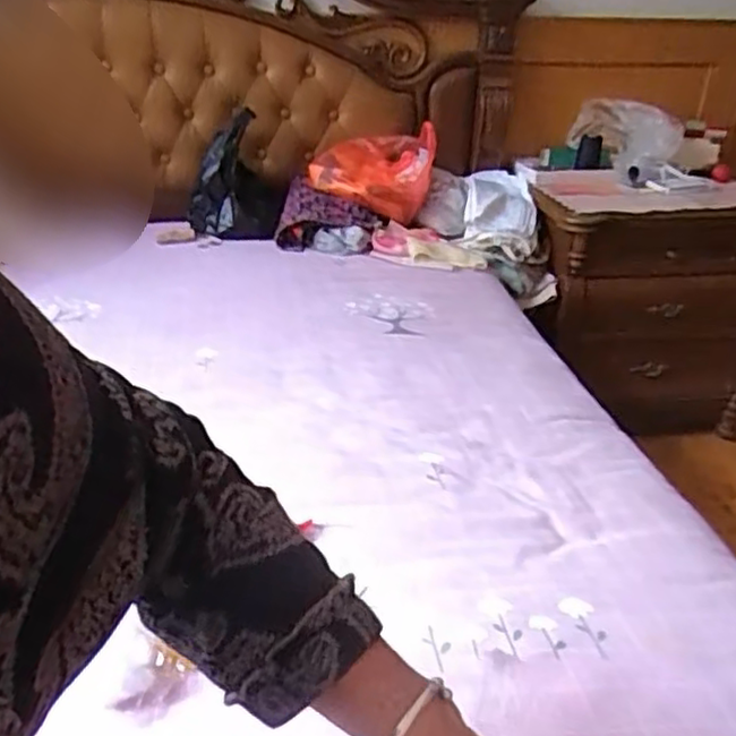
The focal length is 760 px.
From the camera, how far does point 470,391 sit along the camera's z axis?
41.69 inches

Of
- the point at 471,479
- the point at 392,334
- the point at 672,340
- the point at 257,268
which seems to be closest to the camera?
the point at 471,479

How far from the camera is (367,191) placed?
1450mm

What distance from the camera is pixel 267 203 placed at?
155.6 cm

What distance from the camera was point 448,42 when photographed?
1.51 metres

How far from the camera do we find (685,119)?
1.64 metres

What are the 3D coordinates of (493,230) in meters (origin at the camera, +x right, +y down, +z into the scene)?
(0.251, -0.276, 1.538)

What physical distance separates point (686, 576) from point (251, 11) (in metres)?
1.28

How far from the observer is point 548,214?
1.55 metres

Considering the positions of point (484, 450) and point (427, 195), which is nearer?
point (484, 450)

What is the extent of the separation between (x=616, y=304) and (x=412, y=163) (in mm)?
495

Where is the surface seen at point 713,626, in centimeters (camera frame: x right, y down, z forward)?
(32.2, 24.1, 70.8)

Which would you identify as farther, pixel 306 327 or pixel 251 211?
pixel 251 211

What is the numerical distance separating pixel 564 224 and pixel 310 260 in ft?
1.69

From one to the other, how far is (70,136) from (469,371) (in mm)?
1041

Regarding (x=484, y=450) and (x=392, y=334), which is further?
(x=392, y=334)

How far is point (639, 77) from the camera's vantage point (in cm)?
162.1

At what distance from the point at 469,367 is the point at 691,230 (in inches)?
25.22

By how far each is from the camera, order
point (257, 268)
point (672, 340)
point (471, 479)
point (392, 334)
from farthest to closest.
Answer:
point (672, 340), point (257, 268), point (392, 334), point (471, 479)

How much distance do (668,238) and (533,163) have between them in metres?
0.33

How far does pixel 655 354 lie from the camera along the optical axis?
1585 millimetres

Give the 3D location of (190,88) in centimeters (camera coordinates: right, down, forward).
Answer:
(-35.4, -55.6, 152.0)

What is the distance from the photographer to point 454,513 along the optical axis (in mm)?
834
